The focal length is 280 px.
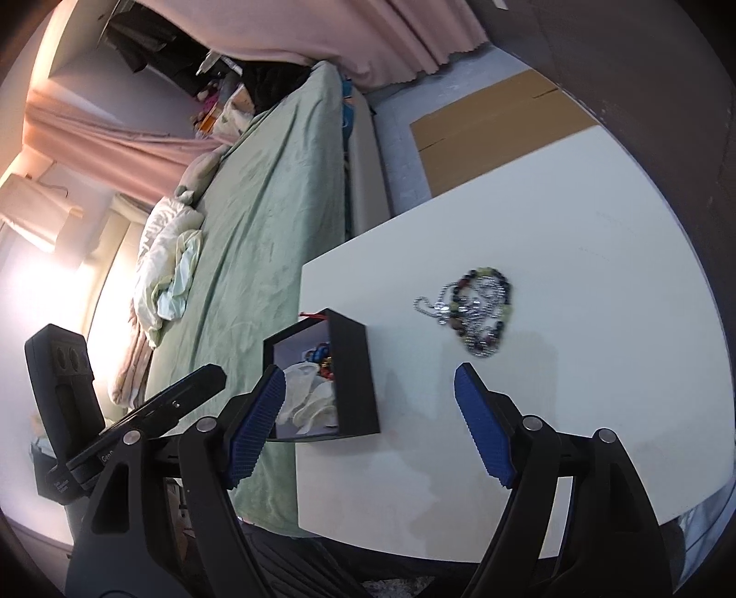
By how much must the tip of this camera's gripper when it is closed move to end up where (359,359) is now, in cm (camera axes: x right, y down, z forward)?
(-0.9, 2.6, 14.0)

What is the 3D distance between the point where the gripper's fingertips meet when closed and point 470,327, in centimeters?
13.2

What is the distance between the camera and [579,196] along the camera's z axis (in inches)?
7.71

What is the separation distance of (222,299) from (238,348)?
18.5cm

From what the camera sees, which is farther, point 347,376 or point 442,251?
point 442,251

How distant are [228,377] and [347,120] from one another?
0.928 metres

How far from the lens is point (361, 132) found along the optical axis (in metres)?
0.963

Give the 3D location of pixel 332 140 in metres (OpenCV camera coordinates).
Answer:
(-0.104, -0.440, 0.720)

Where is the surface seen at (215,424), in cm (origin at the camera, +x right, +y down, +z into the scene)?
(-4.8, 4.1, 7.3)

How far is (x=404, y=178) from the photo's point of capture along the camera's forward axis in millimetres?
1049

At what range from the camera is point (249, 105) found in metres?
1.347

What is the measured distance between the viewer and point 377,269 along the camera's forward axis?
324 mm

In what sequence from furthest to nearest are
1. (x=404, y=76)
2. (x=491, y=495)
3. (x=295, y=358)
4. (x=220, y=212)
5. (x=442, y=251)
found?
(x=404, y=76) > (x=220, y=212) > (x=295, y=358) > (x=442, y=251) > (x=491, y=495)

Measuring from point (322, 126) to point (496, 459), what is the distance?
84.7 cm

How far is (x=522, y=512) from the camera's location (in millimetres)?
42

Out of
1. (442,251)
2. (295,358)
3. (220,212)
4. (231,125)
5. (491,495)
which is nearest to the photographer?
(491,495)

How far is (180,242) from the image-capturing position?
936 mm

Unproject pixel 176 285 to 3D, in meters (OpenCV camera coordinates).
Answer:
(-0.699, -0.033, 0.861)

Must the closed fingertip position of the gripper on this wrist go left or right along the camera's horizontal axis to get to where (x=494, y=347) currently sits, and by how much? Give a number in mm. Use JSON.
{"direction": "right", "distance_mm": 101}

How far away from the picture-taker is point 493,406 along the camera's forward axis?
0.085 m

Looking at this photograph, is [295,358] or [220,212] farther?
[220,212]

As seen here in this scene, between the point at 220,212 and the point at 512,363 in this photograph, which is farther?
the point at 220,212

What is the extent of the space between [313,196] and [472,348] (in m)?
0.447

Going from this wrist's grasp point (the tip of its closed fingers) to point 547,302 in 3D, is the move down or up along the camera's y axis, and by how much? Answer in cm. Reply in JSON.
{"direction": "up", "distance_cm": 3.0}

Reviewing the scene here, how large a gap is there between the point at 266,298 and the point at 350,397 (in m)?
0.284

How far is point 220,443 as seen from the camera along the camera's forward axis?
69 mm

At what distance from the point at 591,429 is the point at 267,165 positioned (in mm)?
932
